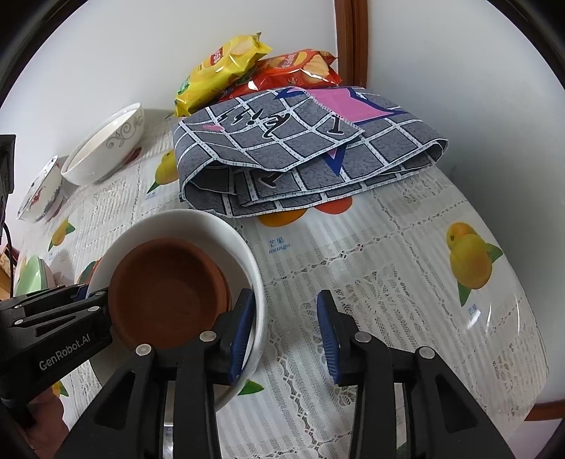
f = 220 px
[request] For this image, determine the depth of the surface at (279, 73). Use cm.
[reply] 25.4 cm
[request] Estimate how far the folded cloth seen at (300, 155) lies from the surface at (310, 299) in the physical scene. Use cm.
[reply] 11.8 cm
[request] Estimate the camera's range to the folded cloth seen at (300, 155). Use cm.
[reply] 17.7 cm
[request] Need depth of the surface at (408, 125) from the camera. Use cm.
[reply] 17.1 cm
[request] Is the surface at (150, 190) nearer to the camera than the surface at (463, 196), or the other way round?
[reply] the surface at (463, 196)
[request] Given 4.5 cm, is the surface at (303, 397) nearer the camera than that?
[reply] no
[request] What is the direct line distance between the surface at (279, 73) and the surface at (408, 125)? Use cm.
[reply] 20.5 cm
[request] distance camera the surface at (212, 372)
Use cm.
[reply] 6.1 cm
